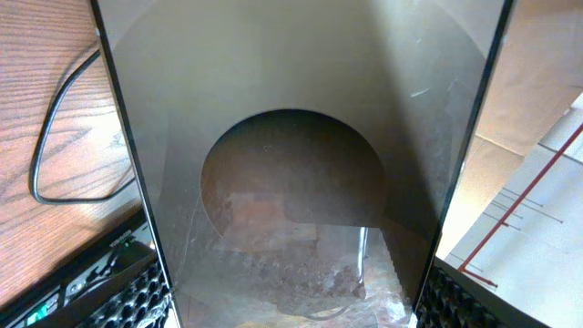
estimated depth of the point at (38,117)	26.2cm
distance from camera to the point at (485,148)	82.0cm
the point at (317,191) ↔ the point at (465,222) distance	99.5cm
